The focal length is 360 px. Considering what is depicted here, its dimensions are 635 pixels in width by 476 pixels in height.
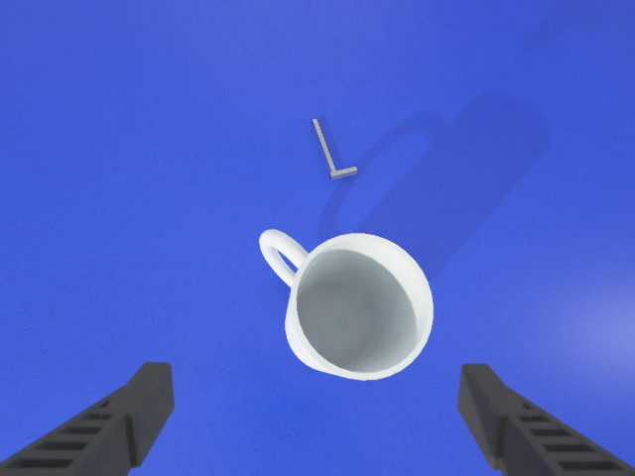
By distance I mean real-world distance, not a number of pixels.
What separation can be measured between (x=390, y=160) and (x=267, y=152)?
11.4 cm

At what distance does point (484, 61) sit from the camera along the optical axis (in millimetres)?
388

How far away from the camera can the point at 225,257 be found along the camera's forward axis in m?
0.289

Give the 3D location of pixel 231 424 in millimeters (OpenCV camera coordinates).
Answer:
(-60, 131, 251)

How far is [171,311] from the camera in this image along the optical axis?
0.271 meters

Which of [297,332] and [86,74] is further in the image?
[86,74]

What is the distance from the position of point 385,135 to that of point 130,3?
0.955ft

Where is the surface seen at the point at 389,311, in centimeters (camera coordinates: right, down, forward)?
(4.8, 4.9, 23.8)

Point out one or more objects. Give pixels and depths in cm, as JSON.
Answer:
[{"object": "mug", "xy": [352, 303], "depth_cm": 28.4}, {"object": "hex key", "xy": [327, 155], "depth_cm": 32.2}]

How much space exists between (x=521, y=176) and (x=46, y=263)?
418mm

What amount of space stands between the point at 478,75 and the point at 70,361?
0.452m

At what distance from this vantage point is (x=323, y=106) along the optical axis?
34.7 centimetres

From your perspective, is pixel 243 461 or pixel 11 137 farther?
pixel 11 137

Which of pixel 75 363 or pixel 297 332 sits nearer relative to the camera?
pixel 297 332

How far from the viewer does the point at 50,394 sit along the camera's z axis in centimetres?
24.6

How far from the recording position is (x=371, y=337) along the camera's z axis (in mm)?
275

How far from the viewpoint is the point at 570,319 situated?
30.3 cm

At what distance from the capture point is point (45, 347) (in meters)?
0.255
